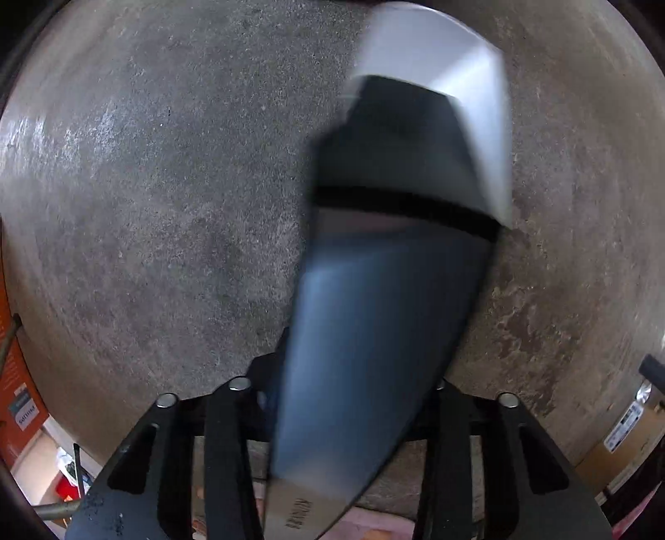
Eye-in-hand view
By my estimate, the spot at pixel (x=450, y=470) is 1.7 in from the camera.
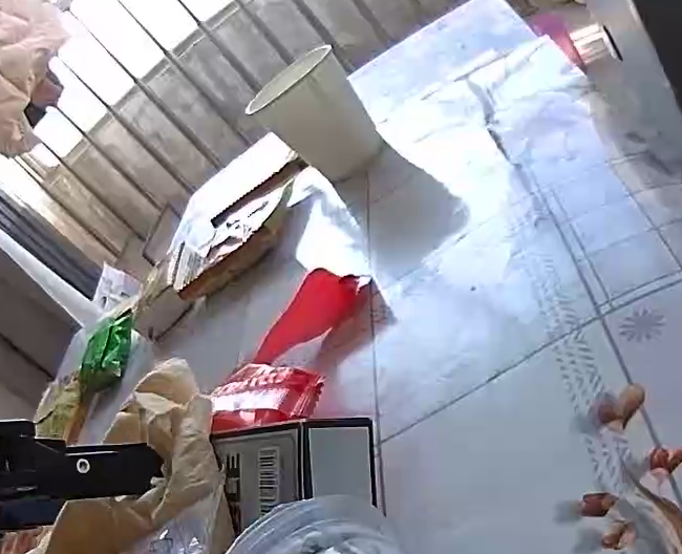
By my estimate, the spot at pixel (x=271, y=167) is 32.2 in from the camera.
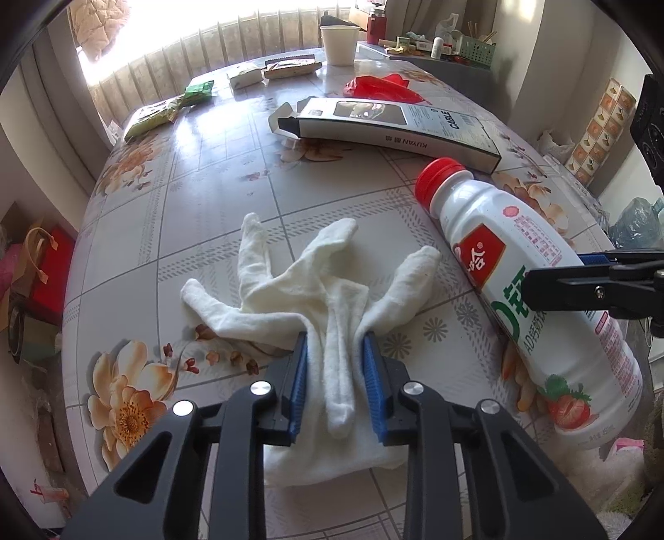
By my estimate, the spot at pixel (x=512, y=318) is 4.0 in from the camera.
